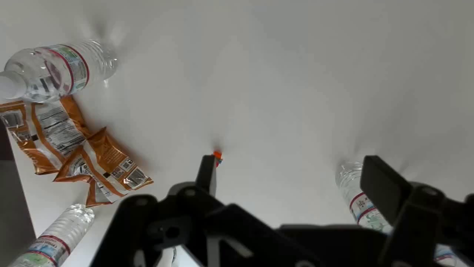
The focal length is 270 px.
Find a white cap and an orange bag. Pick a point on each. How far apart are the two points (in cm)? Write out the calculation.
White cap: at (12, 82), depth ~ 27.9 cm
Orange bag: at (46, 128), depth ~ 48.1 cm
Gap in the image plane ~ 11.6 cm
Depth gap = 48.1 - 27.9 = 20.2 cm
Straight-line distance = sqrt(gap in the image plane**2 + depth gap**2) = sqrt(11.6**2 + 20.2**2) = 23.3 cm
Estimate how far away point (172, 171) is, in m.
0.549
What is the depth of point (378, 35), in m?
0.423
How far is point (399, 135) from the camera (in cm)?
49.2
